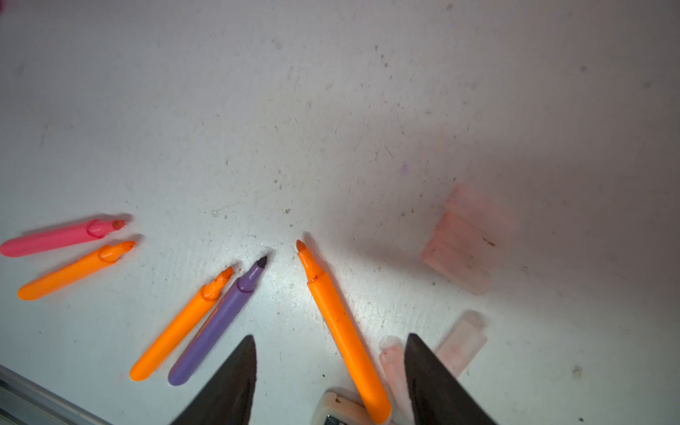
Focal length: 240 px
**Question:** Can you confirm the jaws are lined up with the orange pen at (204, 300) to within 42 millimetres?
A: Yes
B: No
**Answer:** B

**Question:** Can you confirm the jaws are lined up with the purple pen at (239, 293) to within 47 millimetres?
A: No
B: Yes
**Answer:** A

**Question:** Horizontally speaking, is the pink pen at (90, 231) right of the tool tip?
A: No
B: Yes
**Answer:** A

**Question:** What depth would a depth sensor at the camera report for the pink pen at (90, 231)?
A: 94 millimetres
B: 179 millimetres
C: 655 millimetres
D: 342 millimetres
**Answer:** B

**Question:** How far in the gripper's pointing direction does the purple pen at (239, 293) lie beyond the fingertips?
A: 59 millimetres
B: 123 millimetres
C: 28 millimetres
D: 14 millimetres
**Answer:** A

**Question:** how far ahead along the gripper direction is the orange pen at (204, 300)
A: 28 millimetres
B: 61 millimetres
C: 132 millimetres
D: 287 millimetres
**Answer:** B

